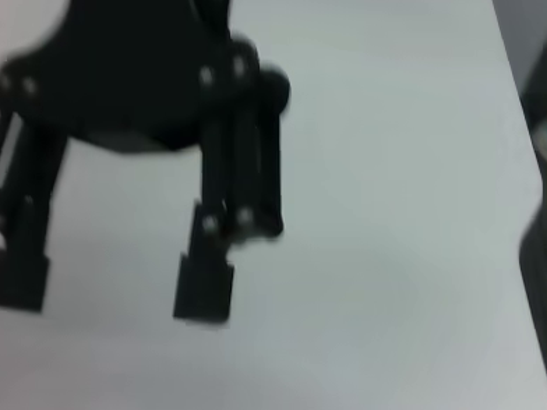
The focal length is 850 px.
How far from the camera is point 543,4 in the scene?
2.813 ft

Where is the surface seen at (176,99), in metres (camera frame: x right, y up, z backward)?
(-0.023, 0.025, -0.199)

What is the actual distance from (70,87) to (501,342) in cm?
24.9

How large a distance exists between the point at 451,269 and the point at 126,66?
243 millimetres

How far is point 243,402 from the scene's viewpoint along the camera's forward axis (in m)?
0.350

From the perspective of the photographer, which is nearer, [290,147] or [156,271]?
[156,271]

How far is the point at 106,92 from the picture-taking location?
203 millimetres

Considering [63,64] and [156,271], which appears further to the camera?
[156,271]

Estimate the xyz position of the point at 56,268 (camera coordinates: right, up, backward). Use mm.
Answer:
(-98, -29, -382)

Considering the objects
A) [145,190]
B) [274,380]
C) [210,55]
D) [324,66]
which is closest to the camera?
[210,55]

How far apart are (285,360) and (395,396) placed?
0.161 feet

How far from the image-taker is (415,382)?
364 mm

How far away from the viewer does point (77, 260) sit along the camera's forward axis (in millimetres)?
386

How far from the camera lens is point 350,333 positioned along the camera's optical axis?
0.376 metres

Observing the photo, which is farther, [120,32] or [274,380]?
[274,380]

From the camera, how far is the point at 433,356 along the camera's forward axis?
374 mm

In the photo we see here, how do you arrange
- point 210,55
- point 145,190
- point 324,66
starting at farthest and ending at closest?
point 324,66 → point 145,190 → point 210,55

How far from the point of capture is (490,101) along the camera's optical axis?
1.578 ft

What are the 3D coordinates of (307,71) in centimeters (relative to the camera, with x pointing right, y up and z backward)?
(1.9, 7.5, -48.1)

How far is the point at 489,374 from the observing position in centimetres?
37.1

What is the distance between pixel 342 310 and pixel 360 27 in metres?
0.200

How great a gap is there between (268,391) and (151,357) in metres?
0.052

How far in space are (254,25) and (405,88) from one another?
0.315 ft
